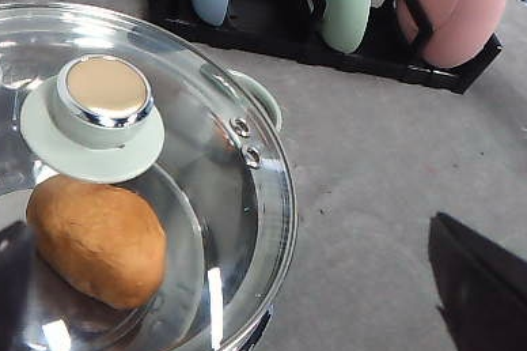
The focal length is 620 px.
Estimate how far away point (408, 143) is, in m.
0.67
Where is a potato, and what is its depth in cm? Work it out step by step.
Pixel: (101, 234)
Edges: (28, 202), (163, 270)
Apparent span = √((163 − 28)² + (270 − 202)²) = 151 px
True span ≈ 8.8 cm
Distance = focal length × true span / apparent span = 620 × 8.8 / 151 = 36.1 cm
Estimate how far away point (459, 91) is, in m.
0.77
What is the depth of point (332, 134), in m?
0.63
